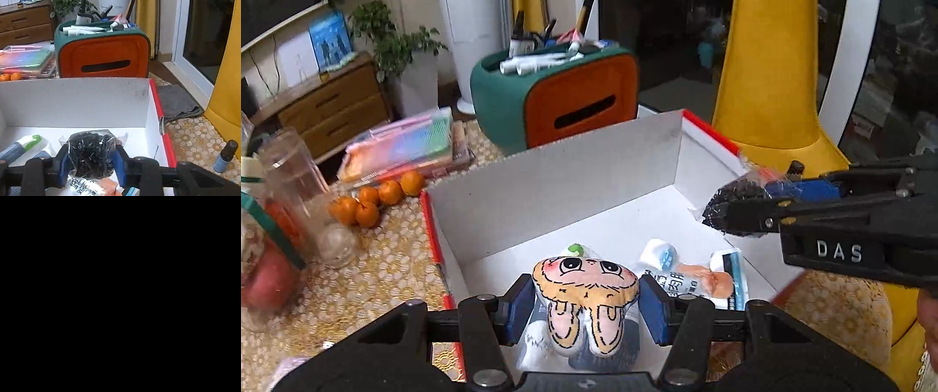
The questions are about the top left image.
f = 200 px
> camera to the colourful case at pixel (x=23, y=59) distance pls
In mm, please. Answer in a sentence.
The camera sees the colourful case at pixel (x=23, y=59) at a depth of 506 millimeters.
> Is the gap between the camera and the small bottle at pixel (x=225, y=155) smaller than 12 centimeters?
No.
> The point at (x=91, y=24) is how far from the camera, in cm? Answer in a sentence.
The distance between the lens and the point at (x=91, y=24) is 41.7 centimeters.
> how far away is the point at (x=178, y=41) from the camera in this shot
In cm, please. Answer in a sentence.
The estimated depth of the point at (x=178, y=41) from the camera is 148.6 centimeters.
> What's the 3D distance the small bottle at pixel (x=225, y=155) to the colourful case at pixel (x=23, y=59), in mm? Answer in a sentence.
The distance from the small bottle at pixel (x=225, y=155) to the colourful case at pixel (x=23, y=59) is 520 millimeters.
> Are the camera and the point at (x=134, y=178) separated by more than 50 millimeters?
Yes.
